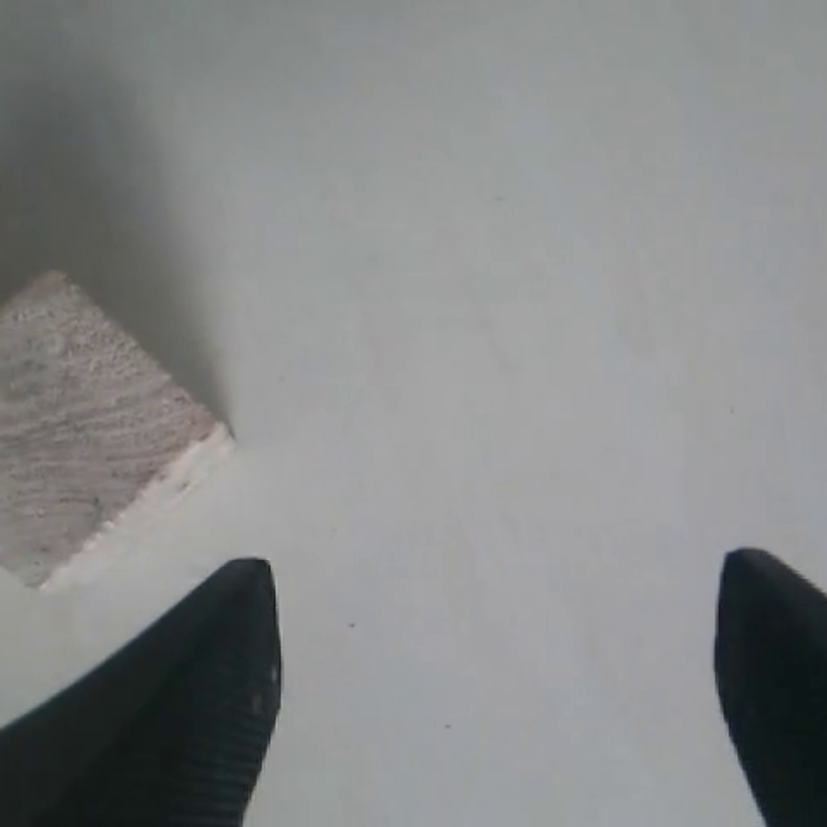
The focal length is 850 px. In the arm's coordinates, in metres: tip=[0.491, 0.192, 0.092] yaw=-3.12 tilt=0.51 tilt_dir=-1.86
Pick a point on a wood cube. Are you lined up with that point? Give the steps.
Wood cube: pixel (71, 440)
Where the gripper would land: (410, 552)
Error right in the image ≈ -0.075 m
Error up in the image ≈ 0.027 m
Image right, in the arm's axes = (cos(yaw), sin(yaw)) = (cos(-3.12), sin(-3.12)) = (-1.000, -0.022)
Image up, in the arm's axes = (-sin(yaw), cos(yaw)) = (0.022, -1.000)
Move = error right × image right + error up × image up = -0.075 × (-1.000, -0.022) + 0.027 × (0.022, -1.000) = (0.076, -0.025) m
New position = tip + move = (0.491, 0.192) + (0.076, -0.025) = (0.567, 0.167) m
Length of the move = √(0.076² + (-0.025)²) = 0.080 m
Lined up (within 0.02 m)? 0.080 ≥ 0.02, so no
